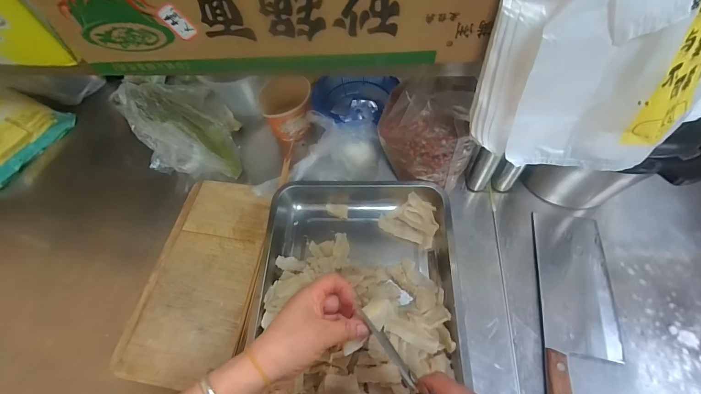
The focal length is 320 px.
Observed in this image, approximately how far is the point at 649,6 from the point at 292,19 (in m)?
0.276

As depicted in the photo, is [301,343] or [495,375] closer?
[301,343]

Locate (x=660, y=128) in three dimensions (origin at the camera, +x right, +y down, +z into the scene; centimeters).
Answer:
(28.2, -6.3, 29.2)

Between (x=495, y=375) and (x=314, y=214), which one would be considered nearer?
(x=495, y=375)

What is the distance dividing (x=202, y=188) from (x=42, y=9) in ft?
1.125

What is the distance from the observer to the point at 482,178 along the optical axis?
1.907 ft

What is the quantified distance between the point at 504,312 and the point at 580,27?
1.344 ft

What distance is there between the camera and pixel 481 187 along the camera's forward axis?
1.970 ft

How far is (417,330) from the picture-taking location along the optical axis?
0.423 m

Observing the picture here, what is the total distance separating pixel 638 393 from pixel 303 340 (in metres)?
0.479

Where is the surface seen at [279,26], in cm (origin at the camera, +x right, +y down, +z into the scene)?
(-7.0, -16.7, 31.5)

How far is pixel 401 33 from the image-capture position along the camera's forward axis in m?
0.317

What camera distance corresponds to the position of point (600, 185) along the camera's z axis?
0.549 meters

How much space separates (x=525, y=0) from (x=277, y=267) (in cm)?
44.7

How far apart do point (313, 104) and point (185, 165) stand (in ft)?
0.941

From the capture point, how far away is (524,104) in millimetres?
292

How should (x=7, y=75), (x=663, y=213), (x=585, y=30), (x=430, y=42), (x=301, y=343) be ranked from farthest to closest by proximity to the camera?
(x=7, y=75)
(x=663, y=213)
(x=430, y=42)
(x=301, y=343)
(x=585, y=30)

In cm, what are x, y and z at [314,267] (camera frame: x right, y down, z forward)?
(-5.6, 10.9, 49.6)

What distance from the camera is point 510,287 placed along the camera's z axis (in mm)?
525

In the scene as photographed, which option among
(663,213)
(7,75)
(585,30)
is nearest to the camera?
(585,30)

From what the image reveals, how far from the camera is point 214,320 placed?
0.492 meters

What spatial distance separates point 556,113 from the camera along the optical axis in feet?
0.992

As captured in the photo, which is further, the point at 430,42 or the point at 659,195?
the point at 659,195
